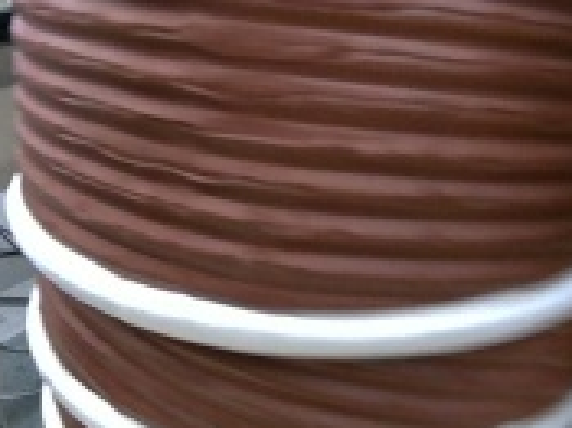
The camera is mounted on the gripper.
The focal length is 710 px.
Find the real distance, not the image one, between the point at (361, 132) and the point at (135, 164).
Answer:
23mm
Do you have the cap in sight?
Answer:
no
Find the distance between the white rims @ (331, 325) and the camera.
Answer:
71mm
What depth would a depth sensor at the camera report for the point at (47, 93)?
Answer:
77mm
